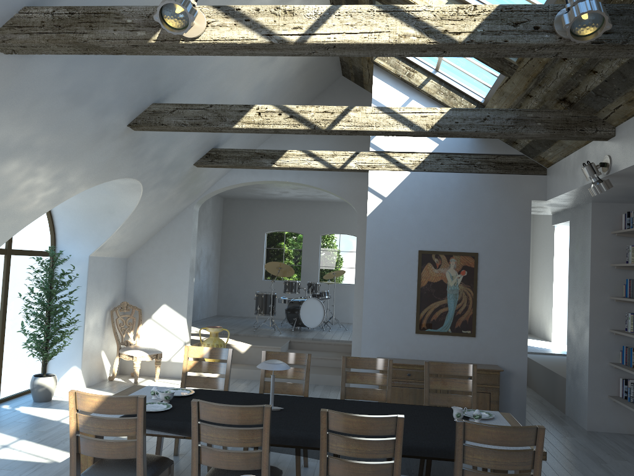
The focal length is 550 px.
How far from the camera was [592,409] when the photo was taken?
6624 mm

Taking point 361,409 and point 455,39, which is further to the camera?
point 361,409

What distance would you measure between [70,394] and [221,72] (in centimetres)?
375

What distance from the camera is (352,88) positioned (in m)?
8.47

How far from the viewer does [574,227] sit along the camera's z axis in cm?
734

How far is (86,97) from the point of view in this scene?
4.59 m

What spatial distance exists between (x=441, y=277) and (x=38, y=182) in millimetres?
4641

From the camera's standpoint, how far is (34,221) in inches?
281

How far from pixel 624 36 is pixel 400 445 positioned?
2.57m

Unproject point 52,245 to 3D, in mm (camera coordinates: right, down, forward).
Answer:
(-3637, 98, 7544)

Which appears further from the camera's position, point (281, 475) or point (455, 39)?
point (281, 475)

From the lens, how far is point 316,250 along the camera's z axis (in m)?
13.6

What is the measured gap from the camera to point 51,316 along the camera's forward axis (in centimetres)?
689

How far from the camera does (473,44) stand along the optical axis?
10.2ft

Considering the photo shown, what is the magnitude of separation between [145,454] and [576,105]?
14.8 feet

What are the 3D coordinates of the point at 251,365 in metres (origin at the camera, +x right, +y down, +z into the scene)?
(-1.08, 2.09, 9.00)

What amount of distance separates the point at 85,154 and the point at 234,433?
341 cm

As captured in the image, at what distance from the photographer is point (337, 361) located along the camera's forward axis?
9216 millimetres

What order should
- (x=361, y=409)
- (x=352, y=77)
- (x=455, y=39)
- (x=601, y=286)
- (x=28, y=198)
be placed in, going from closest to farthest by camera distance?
1. (x=455, y=39)
2. (x=361, y=409)
3. (x=28, y=198)
4. (x=601, y=286)
5. (x=352, y=77)

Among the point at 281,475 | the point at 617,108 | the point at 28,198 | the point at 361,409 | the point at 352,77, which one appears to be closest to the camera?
the point at 281,475

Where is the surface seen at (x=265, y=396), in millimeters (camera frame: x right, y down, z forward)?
(-417, 1277, 4434)

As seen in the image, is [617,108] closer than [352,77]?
Yes

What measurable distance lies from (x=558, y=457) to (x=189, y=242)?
19.0ft
